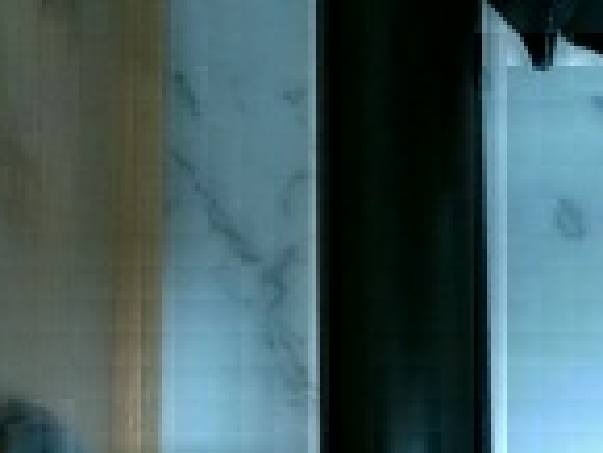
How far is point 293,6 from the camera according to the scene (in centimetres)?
23.4

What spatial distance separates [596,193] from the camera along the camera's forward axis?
220 mm

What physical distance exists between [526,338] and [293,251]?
0.043 meters

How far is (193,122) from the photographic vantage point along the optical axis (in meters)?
0.233

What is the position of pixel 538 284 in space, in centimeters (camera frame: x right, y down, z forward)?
(4.0, 1.0, 21.8)

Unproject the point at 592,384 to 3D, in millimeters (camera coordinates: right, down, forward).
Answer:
(49, 26, 214)

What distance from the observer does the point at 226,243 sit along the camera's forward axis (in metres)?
0.227

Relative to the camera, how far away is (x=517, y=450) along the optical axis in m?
0.213

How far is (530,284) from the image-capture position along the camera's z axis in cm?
21.8

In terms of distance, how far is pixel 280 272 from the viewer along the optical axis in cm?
22.5

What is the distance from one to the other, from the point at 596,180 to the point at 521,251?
0.018 m

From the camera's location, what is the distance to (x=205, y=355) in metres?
0.222

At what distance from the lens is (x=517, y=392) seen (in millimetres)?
215

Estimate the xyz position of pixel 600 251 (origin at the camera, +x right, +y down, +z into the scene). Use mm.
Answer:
(51, 4, 218)

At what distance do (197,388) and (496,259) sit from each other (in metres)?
0.056
